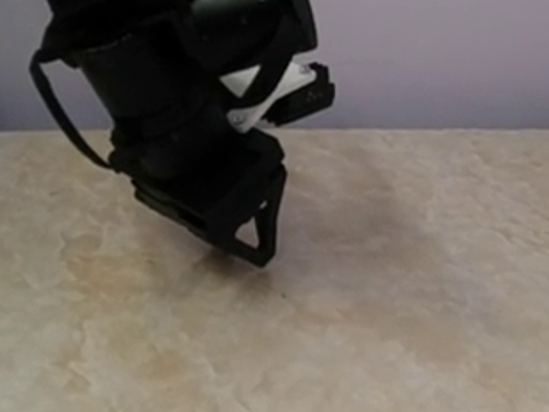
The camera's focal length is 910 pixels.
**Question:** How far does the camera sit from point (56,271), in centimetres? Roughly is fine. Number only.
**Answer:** 58

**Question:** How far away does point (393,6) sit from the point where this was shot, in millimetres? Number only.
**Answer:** 844

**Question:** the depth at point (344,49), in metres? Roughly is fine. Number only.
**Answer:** 0.85

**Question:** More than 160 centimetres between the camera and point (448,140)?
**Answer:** no

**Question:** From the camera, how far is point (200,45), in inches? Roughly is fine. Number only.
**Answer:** 18

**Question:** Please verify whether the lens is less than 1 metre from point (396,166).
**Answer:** yes

